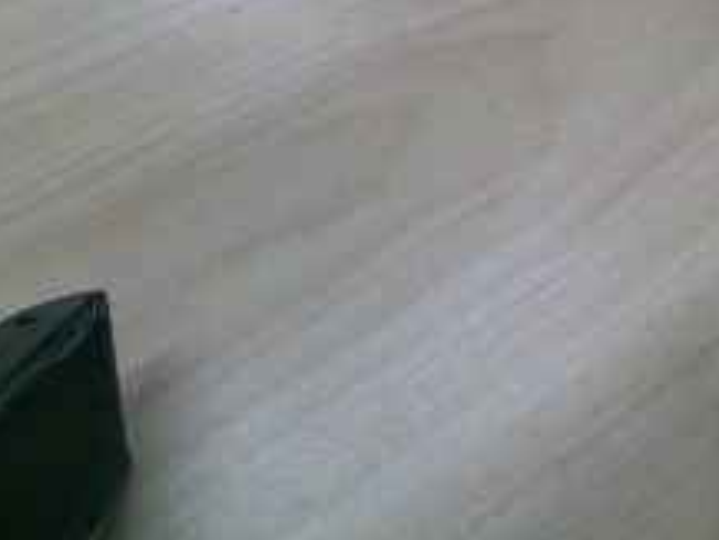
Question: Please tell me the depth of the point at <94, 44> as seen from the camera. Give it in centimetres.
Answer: 13.8 centimeters

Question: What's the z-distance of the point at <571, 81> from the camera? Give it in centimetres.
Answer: 13.2 centimeters

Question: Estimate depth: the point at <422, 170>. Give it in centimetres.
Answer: 12.3 centimeters

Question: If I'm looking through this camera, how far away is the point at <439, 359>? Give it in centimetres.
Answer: 10.7 centimeters

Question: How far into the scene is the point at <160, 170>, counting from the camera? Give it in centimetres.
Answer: 12.4 centimeters

